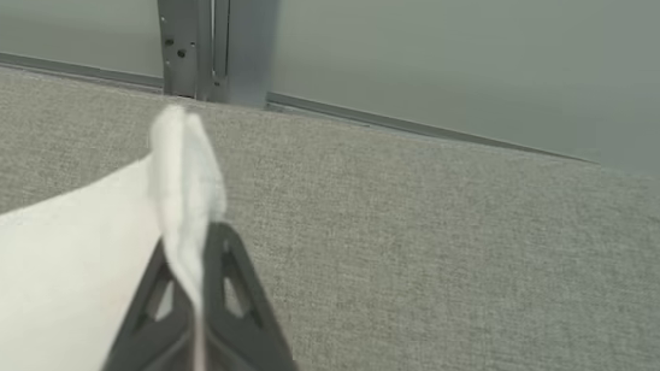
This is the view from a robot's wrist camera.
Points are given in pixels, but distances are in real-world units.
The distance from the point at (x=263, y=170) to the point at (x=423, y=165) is 7.0 cm.
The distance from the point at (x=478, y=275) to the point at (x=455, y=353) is 3.5 cm.
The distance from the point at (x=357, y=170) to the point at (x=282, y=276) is 6.6 cm.
